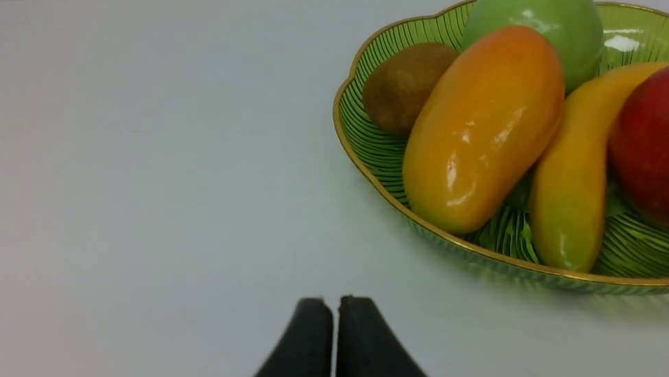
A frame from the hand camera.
Quick one: depth of the surface at (x=492, y=191)?
About 273 mm.
Where in the image can you see the plate?
(x=567, y=282)
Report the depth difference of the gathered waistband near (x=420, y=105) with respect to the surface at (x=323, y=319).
I don't see any gathered waistband in this image.
